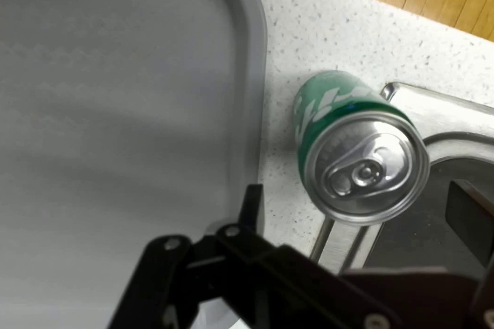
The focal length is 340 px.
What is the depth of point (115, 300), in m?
0.289
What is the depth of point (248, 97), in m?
0.215
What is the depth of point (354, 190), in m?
0.149
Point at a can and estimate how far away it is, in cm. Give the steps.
Position in the image: (362, 153)
Endpoints: (313, 202), (389, 103)
Apparent size = √((389 − 313)² + (202 − 103)²) = 125 px
Real size ≈ 5.3 cm
Depth = focal length × real size ÷ apparent size = 340 × 5.3 ÷ 125 = 14.4 cm
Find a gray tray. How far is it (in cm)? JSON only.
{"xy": [128, 69], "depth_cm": 22.2}
